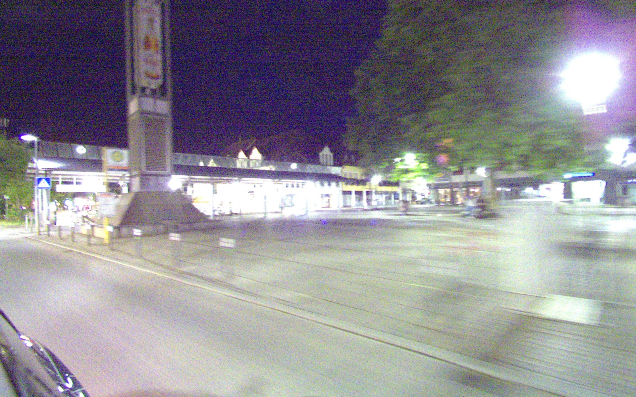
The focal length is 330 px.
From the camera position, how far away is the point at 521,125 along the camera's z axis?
1554 cm

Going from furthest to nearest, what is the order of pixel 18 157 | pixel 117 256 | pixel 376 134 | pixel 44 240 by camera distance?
pixel 18 157 > pixel 376 134 > pixel 44 240 > pixel 117 256

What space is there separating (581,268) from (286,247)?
708cm

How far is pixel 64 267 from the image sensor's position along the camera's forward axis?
8259 millimetres

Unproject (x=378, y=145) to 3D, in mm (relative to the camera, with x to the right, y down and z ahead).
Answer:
(3878, -2987, 19472)

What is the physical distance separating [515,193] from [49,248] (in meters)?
50.6

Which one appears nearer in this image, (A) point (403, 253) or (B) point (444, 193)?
(A) point (403, 253)

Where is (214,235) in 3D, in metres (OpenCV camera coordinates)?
(-4.23, 1.60, 14.18)

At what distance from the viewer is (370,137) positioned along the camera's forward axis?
19.6 metres

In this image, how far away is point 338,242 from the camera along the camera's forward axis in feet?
36.1

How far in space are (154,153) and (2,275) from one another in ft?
33.9

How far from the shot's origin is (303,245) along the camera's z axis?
1049 centimetres

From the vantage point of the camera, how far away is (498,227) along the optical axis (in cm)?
1555

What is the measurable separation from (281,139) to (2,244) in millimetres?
45209

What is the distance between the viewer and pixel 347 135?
2484 centimetres

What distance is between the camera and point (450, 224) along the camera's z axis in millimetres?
17364

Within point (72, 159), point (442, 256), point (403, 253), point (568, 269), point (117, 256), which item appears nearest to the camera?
point (568, 269)

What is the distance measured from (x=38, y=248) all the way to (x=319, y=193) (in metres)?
41.1

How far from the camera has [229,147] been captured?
69.2 meters

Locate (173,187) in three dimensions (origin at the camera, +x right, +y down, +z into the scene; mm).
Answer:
(-7414, -536, 17532)

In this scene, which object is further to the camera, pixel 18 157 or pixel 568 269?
pixel 18 157

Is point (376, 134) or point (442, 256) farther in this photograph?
point (376, 134)

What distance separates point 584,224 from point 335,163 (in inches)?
1642
